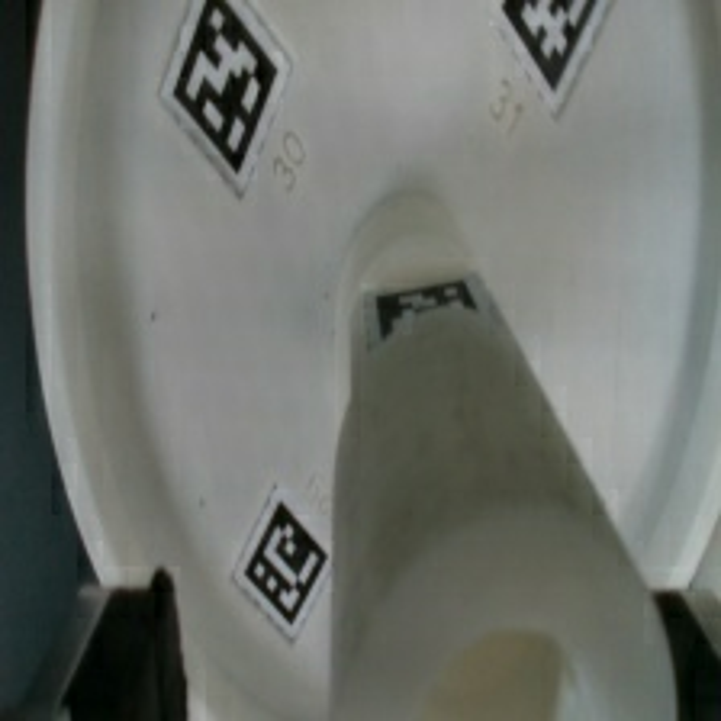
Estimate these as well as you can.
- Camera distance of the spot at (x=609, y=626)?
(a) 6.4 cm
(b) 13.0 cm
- a
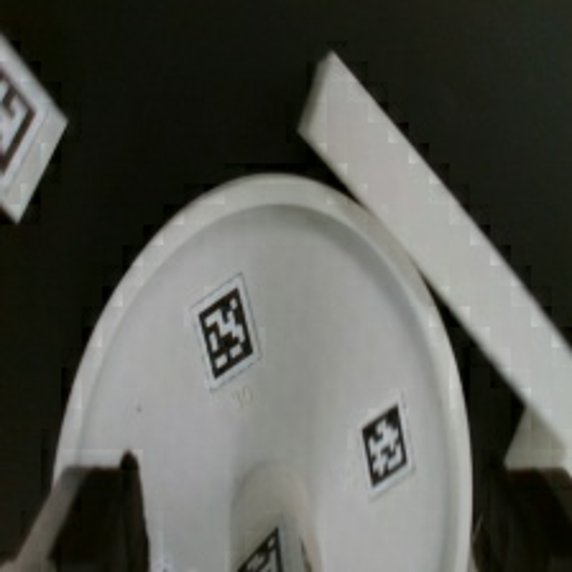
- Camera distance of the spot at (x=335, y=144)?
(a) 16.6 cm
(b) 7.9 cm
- a
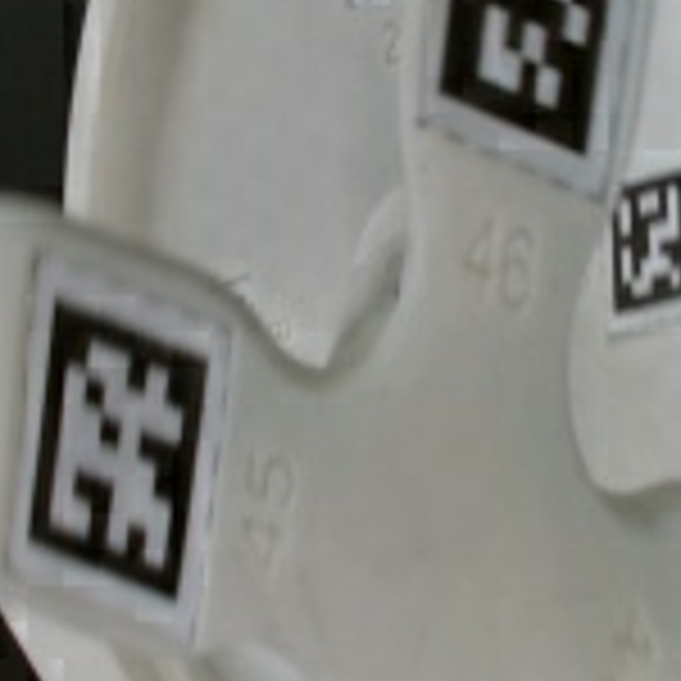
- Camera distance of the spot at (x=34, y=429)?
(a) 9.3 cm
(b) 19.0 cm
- a
